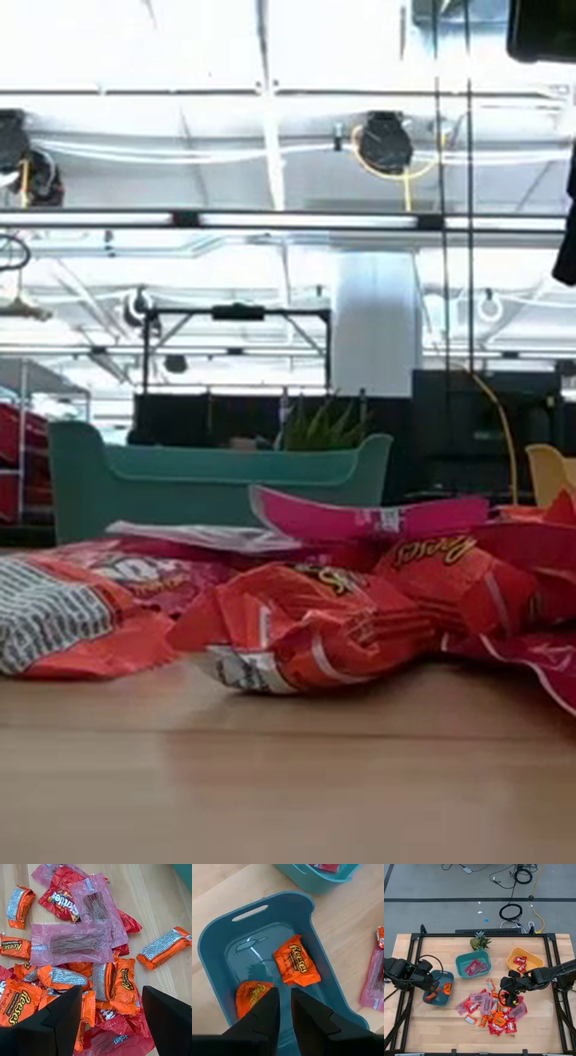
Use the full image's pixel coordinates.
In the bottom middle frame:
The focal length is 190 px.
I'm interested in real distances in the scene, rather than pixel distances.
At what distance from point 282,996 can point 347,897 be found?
0.19 metres

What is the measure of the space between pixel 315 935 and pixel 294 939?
41 millimetres

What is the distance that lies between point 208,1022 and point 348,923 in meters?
0.27

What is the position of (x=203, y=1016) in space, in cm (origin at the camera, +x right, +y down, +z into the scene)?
(-12.6, 8.4, 27.0)

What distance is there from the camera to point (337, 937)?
31.3cm

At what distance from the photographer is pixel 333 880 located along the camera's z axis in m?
0.23

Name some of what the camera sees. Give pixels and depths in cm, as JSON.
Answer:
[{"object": "dark blue bowl", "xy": [212, 944], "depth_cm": 23.1}]

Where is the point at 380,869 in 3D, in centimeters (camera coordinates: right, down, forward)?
(15.1, -14.9, 33.2)

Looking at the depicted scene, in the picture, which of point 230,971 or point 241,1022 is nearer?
point 241,1022

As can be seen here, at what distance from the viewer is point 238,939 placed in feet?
0.91

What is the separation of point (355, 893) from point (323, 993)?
16.9 centimetres

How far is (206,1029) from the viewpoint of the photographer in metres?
0.27

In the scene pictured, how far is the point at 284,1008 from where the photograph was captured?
0.953 feet

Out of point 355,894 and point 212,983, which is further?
point 355,894

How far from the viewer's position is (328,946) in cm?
31.0

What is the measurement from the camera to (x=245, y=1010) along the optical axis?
247mm

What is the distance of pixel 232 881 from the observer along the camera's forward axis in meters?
0.29
